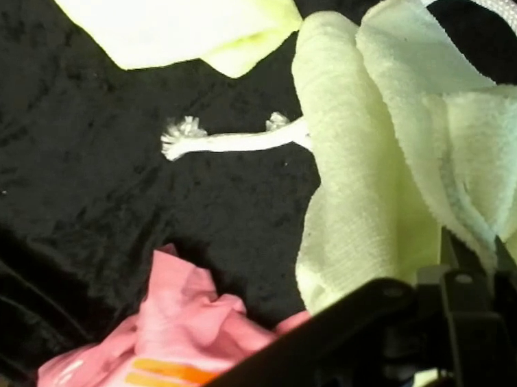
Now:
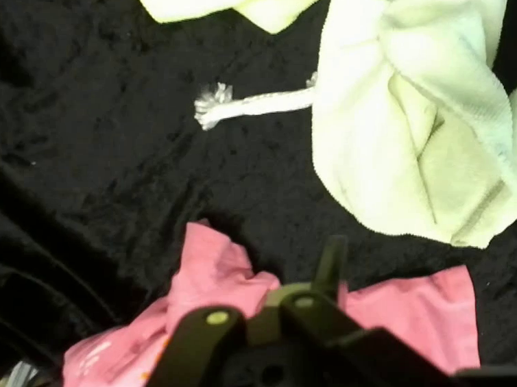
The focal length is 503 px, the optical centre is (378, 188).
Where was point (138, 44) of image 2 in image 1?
[104, 84]
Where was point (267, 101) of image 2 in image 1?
[230, 140]
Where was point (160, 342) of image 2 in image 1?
[130, 362]
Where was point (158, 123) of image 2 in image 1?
[125, 157]
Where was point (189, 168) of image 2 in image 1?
[155, 198]
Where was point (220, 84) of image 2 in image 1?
[186, 117]
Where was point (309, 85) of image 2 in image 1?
[271, 126]
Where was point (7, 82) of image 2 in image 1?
out of view
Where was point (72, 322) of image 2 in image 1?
[44, 338]
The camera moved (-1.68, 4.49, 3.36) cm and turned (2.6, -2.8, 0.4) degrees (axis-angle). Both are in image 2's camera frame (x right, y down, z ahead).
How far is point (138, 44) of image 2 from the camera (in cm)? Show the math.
Same point in image 1: (104, 84)
Lens distortion: small
Corrected for the turn = (104, 84) rotated by (-2.6, 2.8, -0.4) degrees = (137, 112)
Disparity in y = 112 - 44 = 68 px
Pixels from centre = 112 - 188 = -76 px
Depth = (focal length * move down - pixels from centre * move ahead) / disparity = (503 * 4.49 - (-76) * 3.36) / 68 = (2258.47 - (-255.36)) / 68 = 2513.83 / 68 = 37.0 cm
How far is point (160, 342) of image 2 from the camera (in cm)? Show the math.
Same point in image 1: (130, 362)
Lens distortion: small
Corrected for the turn = (130, 362) rotated by (-2.6, 2.8, -0.4) degrees = (157, 385)
Disparity in y = 385 - 342 = 43 px
Pixels from centre = 385 - 188 = 197 px
Depth = (focal length * move down - pixels from centre * move ahead) / disparity = (503 * 4.49 - 197 * 3.36) / 43 = (2258.47 - 661.92) / 43 = 1596.55 / 43 = 37.1 cm
